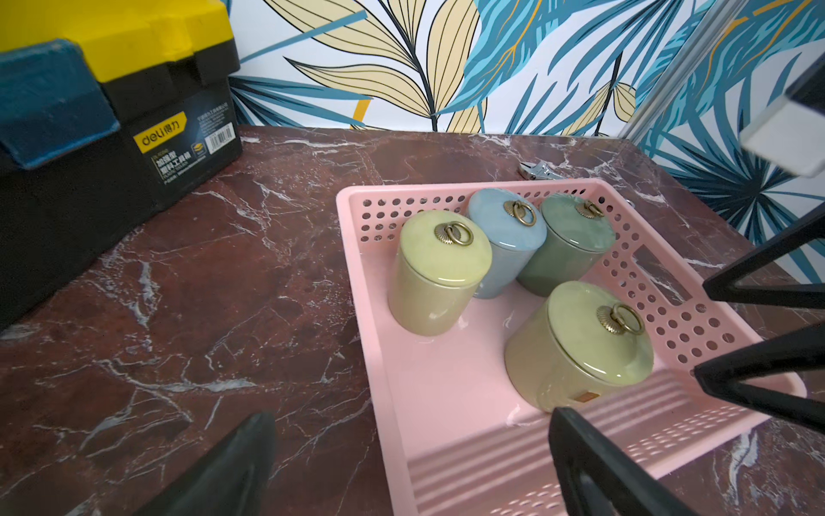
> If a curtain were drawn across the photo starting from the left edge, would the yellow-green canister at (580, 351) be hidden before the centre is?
No
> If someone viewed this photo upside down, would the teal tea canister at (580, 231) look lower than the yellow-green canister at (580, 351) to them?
Yes
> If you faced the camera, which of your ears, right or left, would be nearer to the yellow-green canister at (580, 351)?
Left
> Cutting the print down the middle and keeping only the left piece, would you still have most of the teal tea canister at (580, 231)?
No
